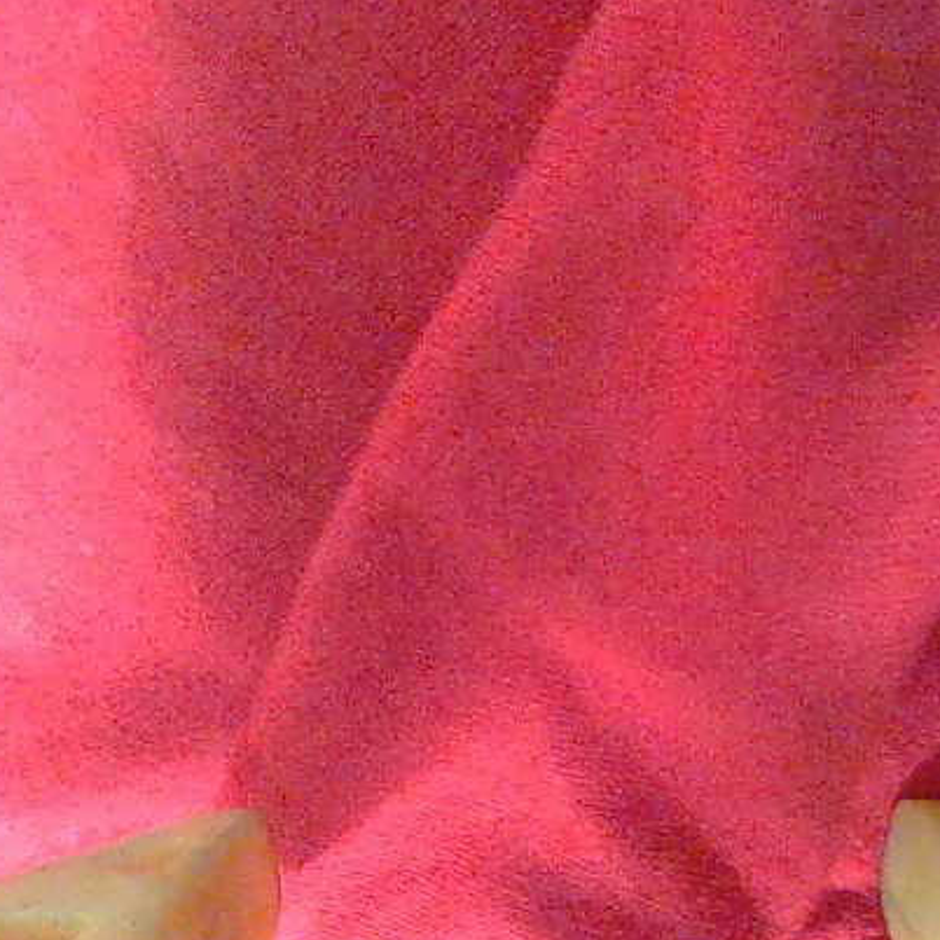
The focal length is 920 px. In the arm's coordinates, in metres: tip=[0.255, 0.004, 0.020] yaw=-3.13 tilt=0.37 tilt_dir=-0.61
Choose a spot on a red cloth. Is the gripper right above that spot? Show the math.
Red cloth: at (562, 419)
Spot straight below the gripper: (584, 847)
Error right in the picture ~ -0.001 m
Error up in the picture ~ 0.044 m
Picture right, in the arm's axes = (cos(yaw), sin(yaw)) = (cos(-3.13), sin(-3.13)) = (-1.000, -0.012)
Picture up, in the arm's axes = (-sin(yaw), cos(yaw)) = (0.012, -1.000)
Move = error right * picture right + error up * picture up = -0.001 * (-1.000, -0.012) + 0.044 * (0.012, -1.000) = (0.002, -0.044) m
Goal = tip + move = (0.255, 0.004) + (0.002, -0.044) = (0.257, -0.040) m
Length of the move = sqrt(0.002**2 + (-0.044)**2) = 0.044 m
Lined up (within 0.02 m)? 0.044 >= 0.02, so no
